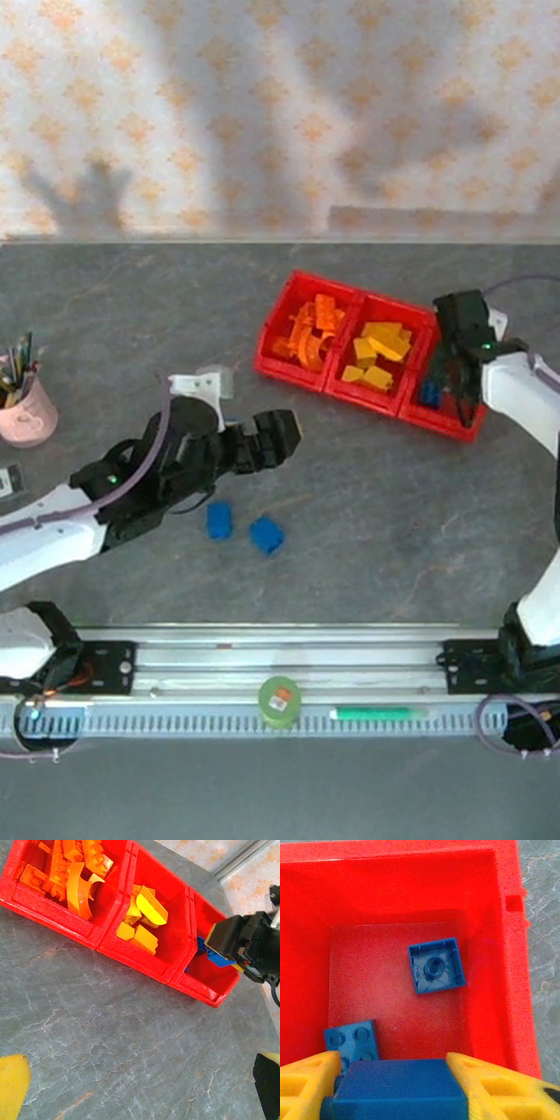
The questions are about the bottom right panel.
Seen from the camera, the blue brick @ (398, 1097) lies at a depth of sixty-two millimetres.
